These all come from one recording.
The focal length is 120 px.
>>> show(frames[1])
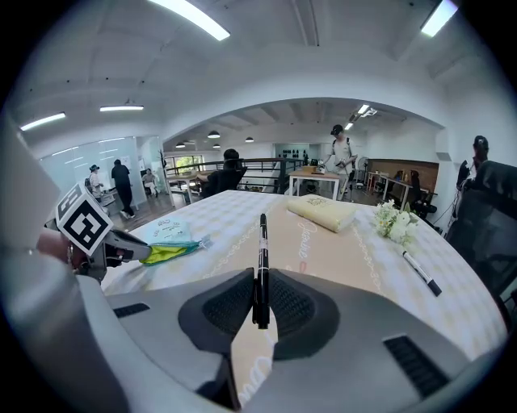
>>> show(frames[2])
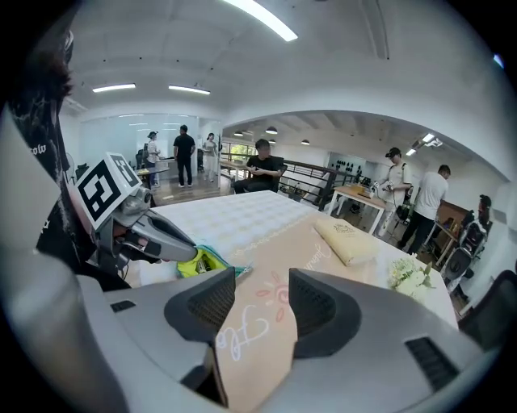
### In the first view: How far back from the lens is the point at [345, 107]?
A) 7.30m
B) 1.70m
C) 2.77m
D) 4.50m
C) 2.77m

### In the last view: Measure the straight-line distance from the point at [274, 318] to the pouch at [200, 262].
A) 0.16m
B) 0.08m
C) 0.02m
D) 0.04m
A) 0.16m

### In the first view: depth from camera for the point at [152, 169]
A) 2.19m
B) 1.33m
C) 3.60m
C) 3.60m

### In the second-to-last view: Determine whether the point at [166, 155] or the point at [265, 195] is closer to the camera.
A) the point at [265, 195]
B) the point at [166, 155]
A) the point at [265, 195]

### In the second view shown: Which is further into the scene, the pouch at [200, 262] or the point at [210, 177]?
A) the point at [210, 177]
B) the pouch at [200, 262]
A) the point at [210, 177]

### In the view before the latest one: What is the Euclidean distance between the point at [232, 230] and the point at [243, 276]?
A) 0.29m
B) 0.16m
A) 0.29m

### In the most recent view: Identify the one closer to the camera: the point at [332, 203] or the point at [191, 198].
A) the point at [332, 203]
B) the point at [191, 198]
A) the point at [332, 203]

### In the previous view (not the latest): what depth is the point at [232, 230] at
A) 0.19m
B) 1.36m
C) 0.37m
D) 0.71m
C) 0.37m

